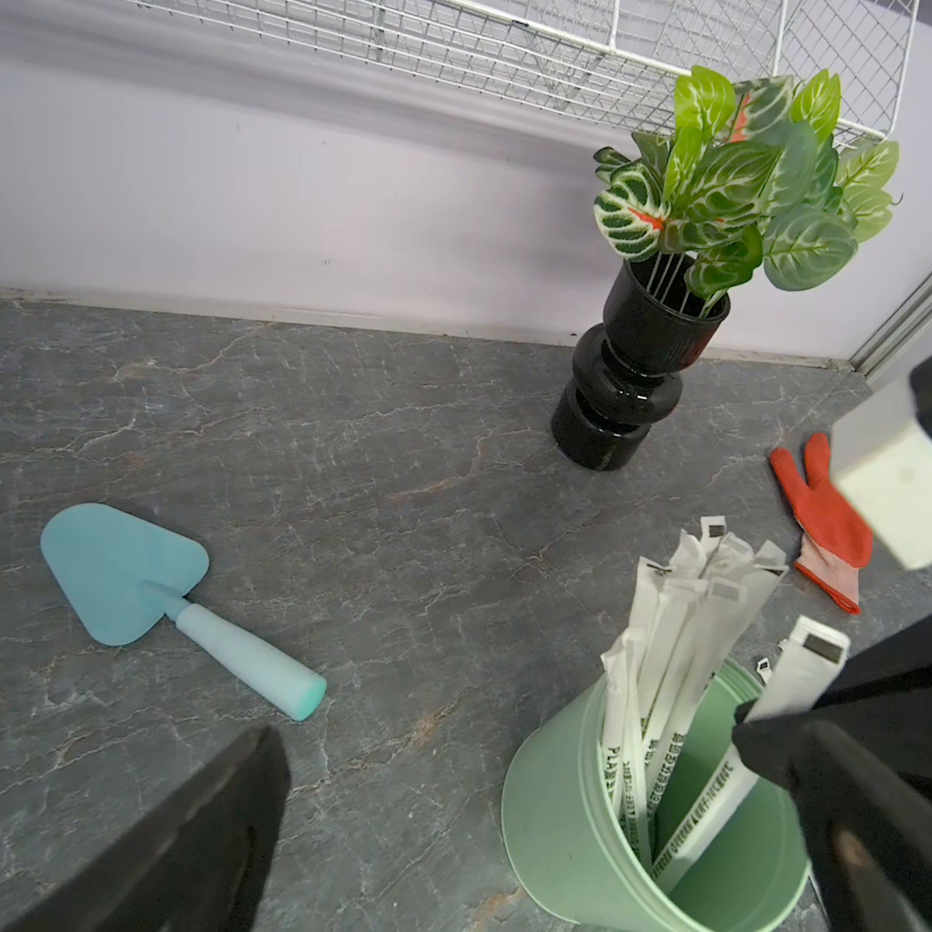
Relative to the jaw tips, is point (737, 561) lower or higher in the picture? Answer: higher
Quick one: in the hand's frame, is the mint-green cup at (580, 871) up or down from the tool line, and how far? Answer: down 17.6 cm
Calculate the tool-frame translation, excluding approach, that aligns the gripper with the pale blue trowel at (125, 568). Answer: left 25.9 cm, then down 12.3 cm
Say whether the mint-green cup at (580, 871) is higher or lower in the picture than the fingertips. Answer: lower
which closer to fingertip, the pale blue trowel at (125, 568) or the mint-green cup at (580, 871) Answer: the mint-green cup
